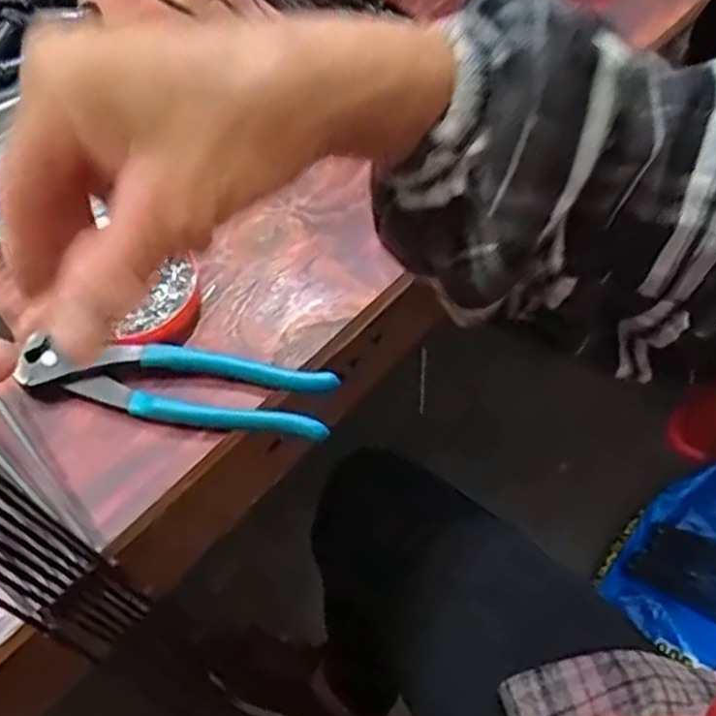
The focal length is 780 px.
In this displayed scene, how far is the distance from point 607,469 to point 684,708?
78.0cm

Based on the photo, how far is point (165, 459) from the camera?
39.3cm

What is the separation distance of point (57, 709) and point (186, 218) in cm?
99.8

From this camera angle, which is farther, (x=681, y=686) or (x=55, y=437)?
(x=681, y=686)

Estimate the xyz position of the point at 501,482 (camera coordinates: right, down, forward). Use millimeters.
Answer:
(246, 213, 1335)

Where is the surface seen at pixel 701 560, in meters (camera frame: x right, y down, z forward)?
(0.503, 0.296, 1.137)

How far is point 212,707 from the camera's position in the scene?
1.078 m

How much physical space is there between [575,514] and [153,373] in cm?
104.8

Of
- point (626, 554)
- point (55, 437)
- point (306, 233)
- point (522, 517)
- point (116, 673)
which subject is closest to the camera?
point (55, 437)

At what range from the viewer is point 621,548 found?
1140 millimetres

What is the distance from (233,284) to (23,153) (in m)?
0.230

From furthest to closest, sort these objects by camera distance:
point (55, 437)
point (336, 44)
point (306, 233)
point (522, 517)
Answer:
point (522, 517) > point (306, 233) > point (55, 437) > point (336, 44)

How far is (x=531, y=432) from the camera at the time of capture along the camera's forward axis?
123.8 centimetres

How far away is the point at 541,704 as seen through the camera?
491 millimetres

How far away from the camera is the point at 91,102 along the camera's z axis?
0.214 metres

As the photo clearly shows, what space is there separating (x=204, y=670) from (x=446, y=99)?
1027mm

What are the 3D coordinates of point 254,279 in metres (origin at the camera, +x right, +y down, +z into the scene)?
(-0.061, -0.046, 0.459)

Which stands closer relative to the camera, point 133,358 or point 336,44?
point 336,44

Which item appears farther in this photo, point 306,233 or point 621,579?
point 621,579

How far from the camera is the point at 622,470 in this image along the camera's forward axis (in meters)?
1.211

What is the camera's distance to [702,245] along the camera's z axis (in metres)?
0.266

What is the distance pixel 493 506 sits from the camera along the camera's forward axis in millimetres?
1359

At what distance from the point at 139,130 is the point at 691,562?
1.133 metres
